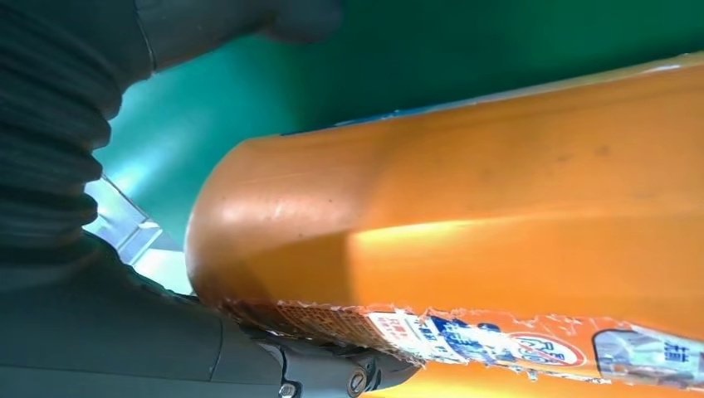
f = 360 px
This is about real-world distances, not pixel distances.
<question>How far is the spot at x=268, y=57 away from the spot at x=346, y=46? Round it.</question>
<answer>3 centimetres.</answer>
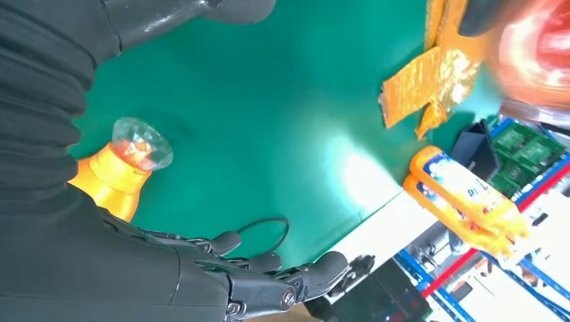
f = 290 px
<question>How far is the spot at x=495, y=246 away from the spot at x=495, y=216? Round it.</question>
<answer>7 centimetres.</answer>
